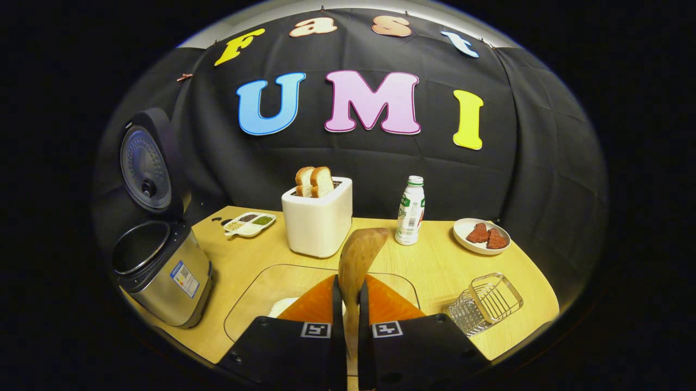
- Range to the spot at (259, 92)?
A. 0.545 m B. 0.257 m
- A. 0.545 m
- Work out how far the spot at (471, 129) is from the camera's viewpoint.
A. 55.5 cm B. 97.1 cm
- A. 55.5 cm
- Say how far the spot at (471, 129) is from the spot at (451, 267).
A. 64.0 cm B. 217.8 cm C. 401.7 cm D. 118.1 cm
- A. 64.0 cm
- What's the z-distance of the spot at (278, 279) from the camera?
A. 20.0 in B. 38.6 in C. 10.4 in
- C. 10.4 in
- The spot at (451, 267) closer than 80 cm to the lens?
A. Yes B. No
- A. Yes
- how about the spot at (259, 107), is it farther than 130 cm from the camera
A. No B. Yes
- A. No
